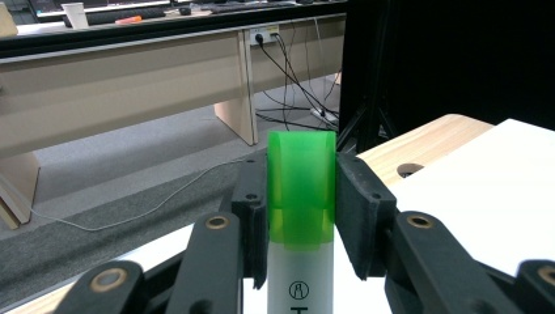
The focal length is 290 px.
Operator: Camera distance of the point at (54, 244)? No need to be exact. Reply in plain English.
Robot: Somewhere near 1.2 m.
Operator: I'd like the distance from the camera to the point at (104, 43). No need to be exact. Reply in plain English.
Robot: Depth: 0.8 m.
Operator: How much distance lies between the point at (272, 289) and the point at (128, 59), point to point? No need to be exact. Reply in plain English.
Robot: Around 1.4 m, point to point.
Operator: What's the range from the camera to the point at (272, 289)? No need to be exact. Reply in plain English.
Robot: Maybe 0.1 m.
